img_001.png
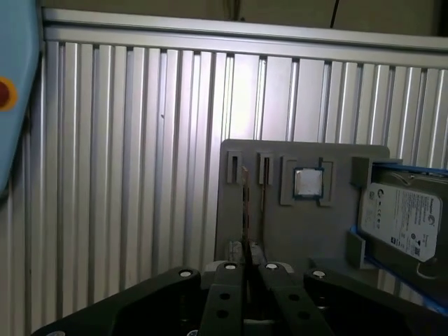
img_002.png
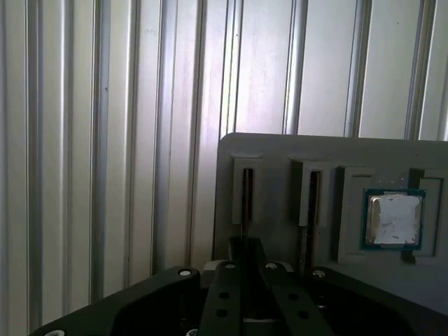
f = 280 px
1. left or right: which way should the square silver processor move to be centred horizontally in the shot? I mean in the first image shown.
Left.
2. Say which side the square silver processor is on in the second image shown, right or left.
Right.
